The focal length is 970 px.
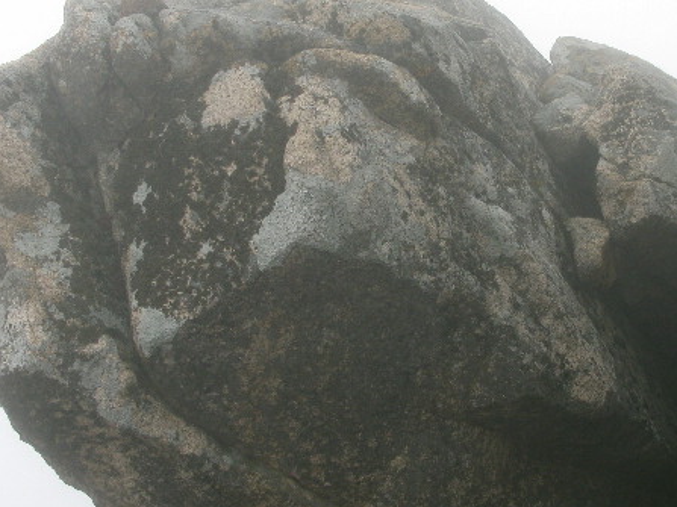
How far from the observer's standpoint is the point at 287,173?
8.54 metres

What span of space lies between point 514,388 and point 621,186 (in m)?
2.98

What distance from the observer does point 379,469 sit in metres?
8.56

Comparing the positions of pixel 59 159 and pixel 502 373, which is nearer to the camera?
pixel 502 373

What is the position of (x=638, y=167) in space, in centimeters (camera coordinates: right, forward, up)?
(325, 1023, 93)

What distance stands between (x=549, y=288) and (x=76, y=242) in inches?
172

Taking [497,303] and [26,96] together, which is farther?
[26,96]

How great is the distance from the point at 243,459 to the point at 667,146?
559 centimetres

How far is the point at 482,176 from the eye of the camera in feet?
30.6

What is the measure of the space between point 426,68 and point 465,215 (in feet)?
6.16

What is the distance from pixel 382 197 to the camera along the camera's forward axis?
27.6 ft

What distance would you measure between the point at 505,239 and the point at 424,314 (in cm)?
115

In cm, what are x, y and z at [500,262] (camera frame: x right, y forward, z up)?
(146, 869, -8)

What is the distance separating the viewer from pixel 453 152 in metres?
9.29

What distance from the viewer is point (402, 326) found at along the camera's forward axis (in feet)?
27.4

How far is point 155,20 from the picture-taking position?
9.95 meters

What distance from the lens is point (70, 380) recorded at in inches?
340

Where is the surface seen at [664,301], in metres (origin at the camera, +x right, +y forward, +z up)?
(3.54, 10.30, -0.54)

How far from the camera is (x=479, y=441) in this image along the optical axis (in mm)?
8571

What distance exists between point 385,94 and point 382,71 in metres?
0.23
